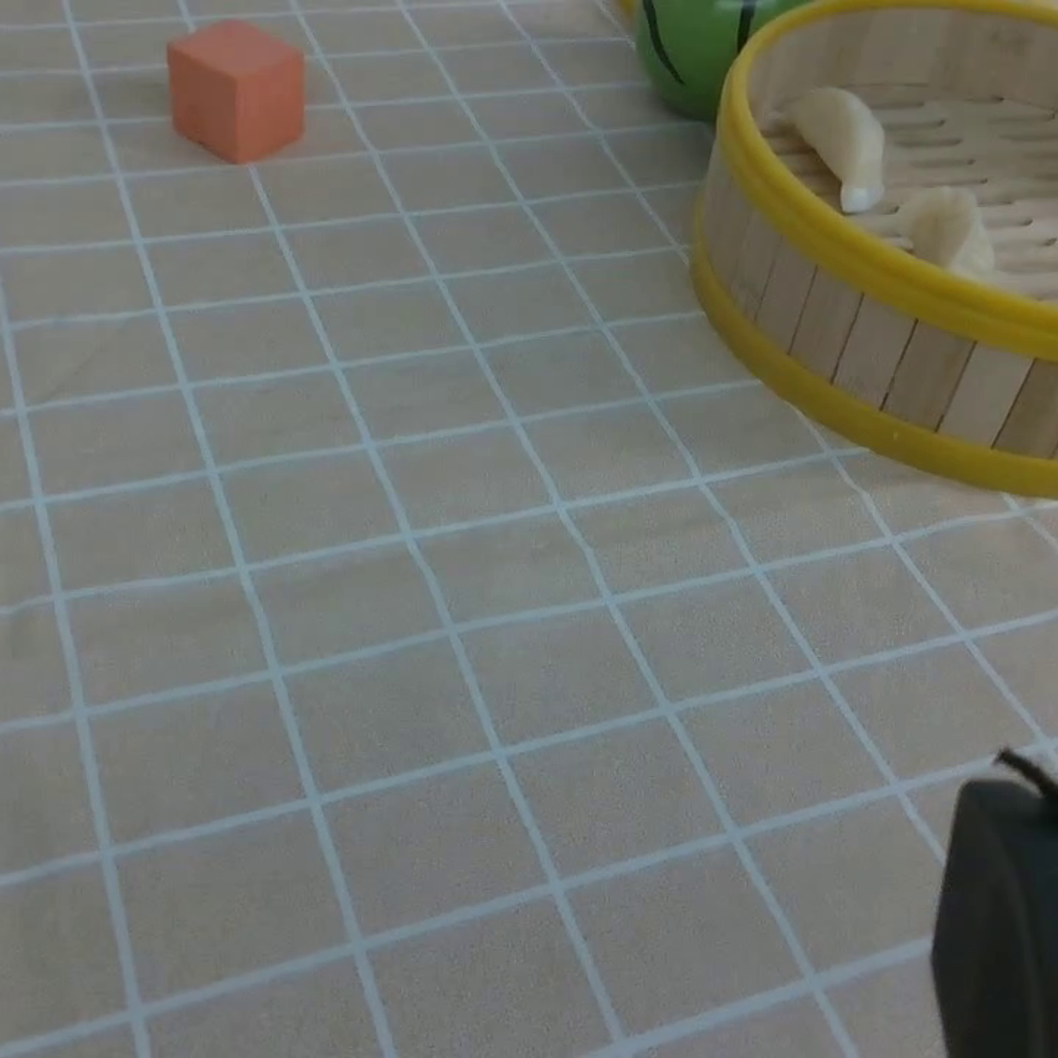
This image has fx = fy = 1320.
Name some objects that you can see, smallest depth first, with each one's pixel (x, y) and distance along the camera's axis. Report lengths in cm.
1. white object: [942, 227], 45.0 cm
2. orange block: [237, 88], 47.9 cm
3. white object: [841, 128], 49.2 cm

